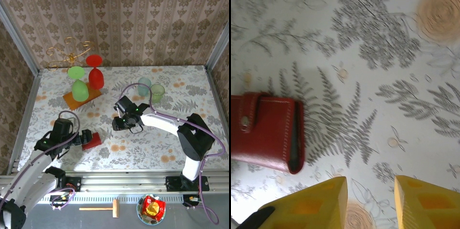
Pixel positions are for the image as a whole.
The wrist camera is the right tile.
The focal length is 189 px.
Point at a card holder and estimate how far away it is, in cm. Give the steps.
Location: (259, 133)
Edge pixels: (259, 165), (266, 93)
Size in pixels = √((266 - 259)² + (165 - 93)²) = 72 px
Actual size ≈ 7.4 cm
Distance from the camera = focal length × actual size / size in pixels = 189 × 7.4 / 72 = 19.4 cm
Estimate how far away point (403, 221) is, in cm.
7.3
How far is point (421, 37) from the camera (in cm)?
13.9
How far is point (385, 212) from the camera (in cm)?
16.6
